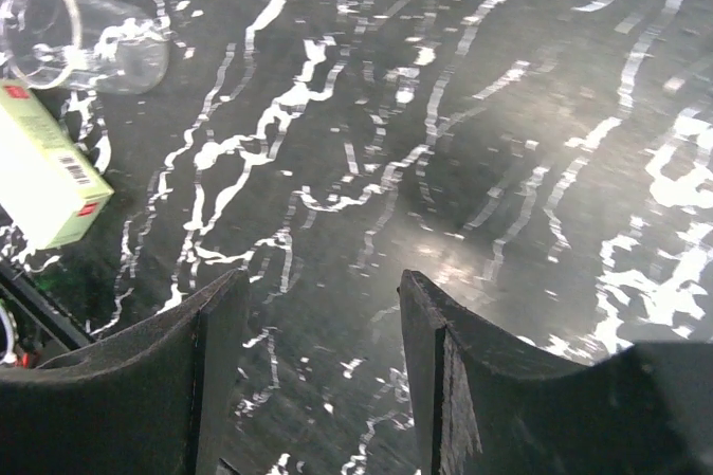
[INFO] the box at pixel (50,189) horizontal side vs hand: left
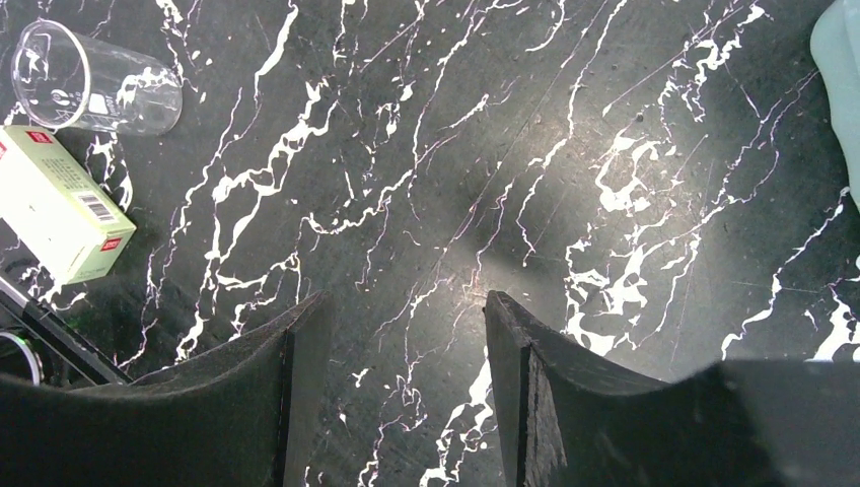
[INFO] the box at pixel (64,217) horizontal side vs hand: left
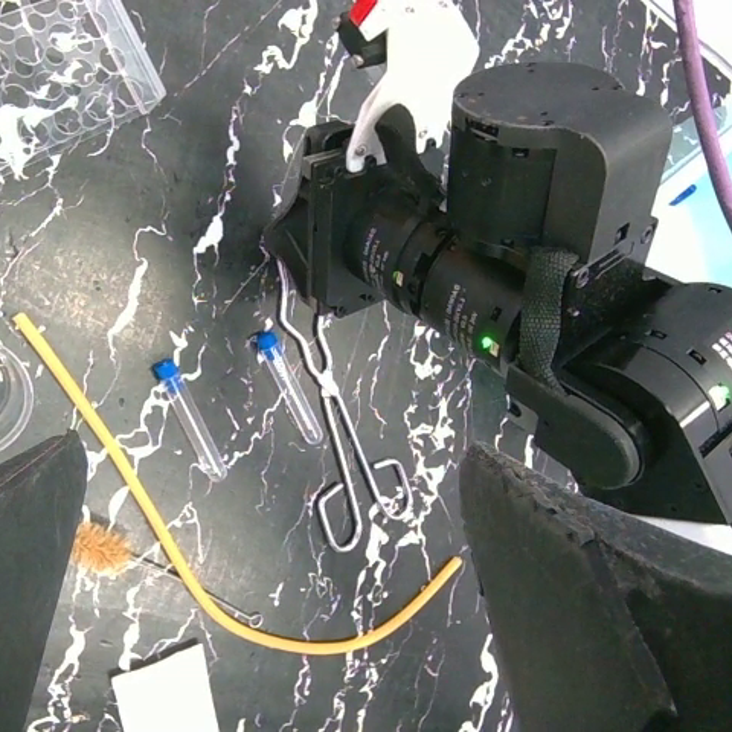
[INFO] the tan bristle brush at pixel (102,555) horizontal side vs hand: left
